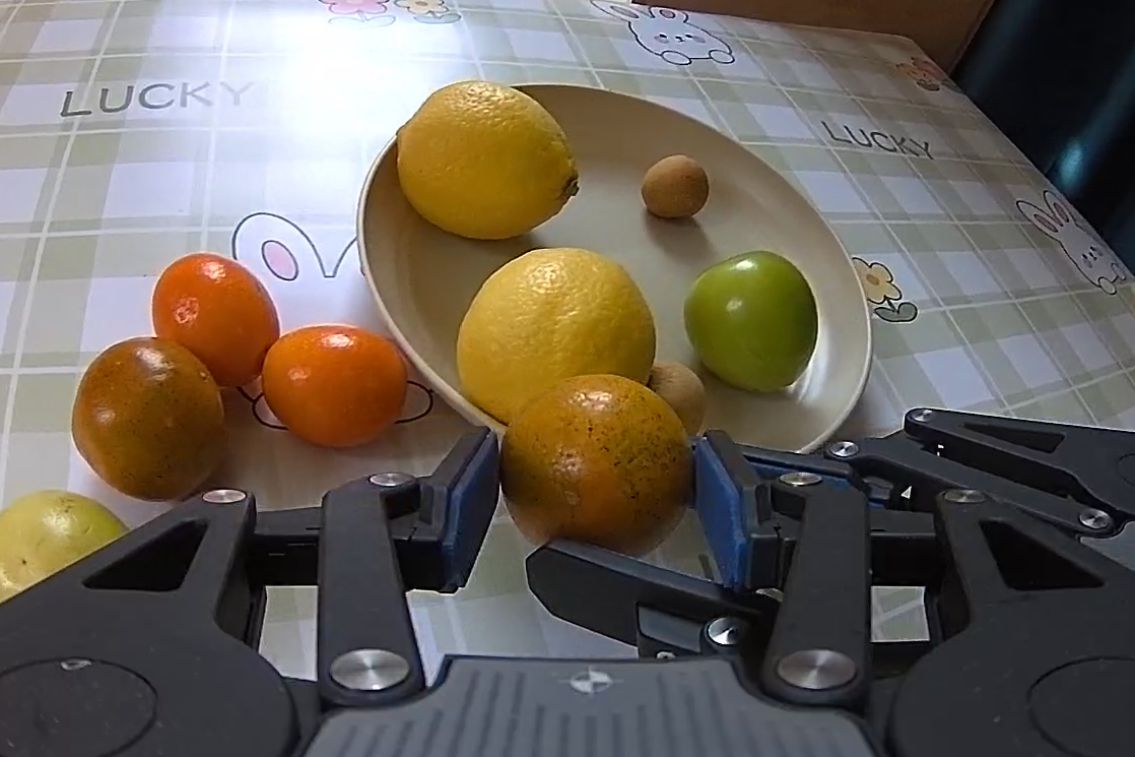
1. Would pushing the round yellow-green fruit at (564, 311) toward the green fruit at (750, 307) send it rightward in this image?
yes
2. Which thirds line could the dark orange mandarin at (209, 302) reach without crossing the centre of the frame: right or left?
left
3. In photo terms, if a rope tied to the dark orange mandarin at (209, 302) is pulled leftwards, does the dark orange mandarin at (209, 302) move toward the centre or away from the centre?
away from the centre
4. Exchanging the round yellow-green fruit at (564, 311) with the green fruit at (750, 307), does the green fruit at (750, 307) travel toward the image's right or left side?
left
